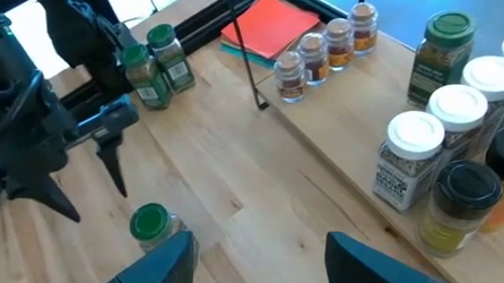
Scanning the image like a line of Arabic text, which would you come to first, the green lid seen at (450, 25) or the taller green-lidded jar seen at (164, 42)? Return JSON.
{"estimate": "the green lid"}
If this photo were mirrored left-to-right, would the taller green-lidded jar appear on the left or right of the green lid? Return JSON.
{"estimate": "right"}
